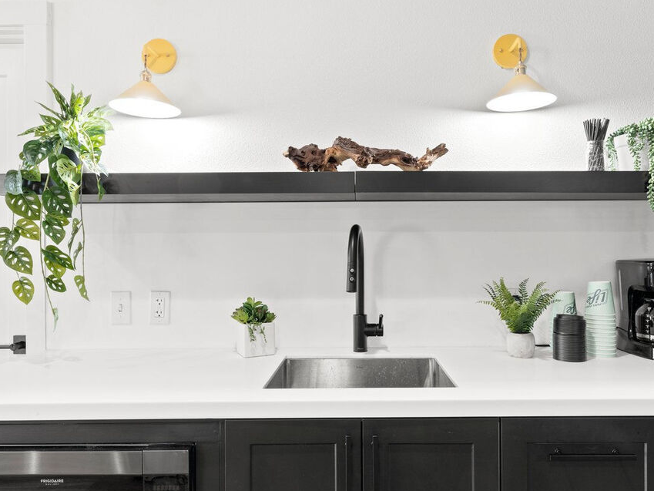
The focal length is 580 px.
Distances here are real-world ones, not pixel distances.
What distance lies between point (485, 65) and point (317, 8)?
0.62 metres

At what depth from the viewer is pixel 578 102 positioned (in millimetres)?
1986

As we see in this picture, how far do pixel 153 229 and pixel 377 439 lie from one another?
115 cm

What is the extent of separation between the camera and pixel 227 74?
2044 millimetres

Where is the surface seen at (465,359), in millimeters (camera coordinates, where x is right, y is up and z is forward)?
(431, -354, 1749)

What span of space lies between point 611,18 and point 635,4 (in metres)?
0.10

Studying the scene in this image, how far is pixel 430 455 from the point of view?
4.21ft

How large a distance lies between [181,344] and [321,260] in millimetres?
566

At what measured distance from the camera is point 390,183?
5.49ft

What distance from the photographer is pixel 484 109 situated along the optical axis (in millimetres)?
1996

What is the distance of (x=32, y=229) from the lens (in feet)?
5.66

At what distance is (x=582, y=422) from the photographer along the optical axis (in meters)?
1.27

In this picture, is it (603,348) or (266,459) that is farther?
(603,348)

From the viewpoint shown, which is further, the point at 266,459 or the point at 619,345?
the point at 619,345

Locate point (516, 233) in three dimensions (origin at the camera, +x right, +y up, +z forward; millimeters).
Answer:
(663, 42, 1974)

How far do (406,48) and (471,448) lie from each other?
136 cm

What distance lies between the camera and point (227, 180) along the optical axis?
1695mm

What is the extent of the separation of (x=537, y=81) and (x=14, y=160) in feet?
6.06

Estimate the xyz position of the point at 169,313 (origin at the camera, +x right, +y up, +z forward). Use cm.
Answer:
(-54, -24, 202)

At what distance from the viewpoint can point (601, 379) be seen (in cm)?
143

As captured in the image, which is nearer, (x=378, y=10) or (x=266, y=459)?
(x=266, y=459)
